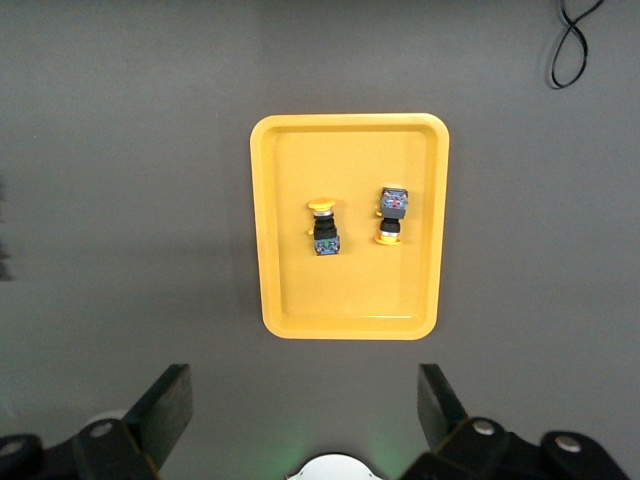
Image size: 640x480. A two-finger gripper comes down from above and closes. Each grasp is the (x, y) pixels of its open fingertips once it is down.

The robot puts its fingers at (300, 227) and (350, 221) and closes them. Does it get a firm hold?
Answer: Yes

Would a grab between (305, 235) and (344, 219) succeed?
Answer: Yes

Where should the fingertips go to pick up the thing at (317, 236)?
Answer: [[308, 226], [343, 223]]

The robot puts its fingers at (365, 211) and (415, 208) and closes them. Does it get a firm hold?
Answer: Yes

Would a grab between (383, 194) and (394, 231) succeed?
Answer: No

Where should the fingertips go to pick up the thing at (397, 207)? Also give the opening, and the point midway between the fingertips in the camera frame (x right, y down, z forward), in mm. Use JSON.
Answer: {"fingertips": [[369, 211], [408, 215]], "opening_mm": 57, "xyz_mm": [96, -40, 560]}

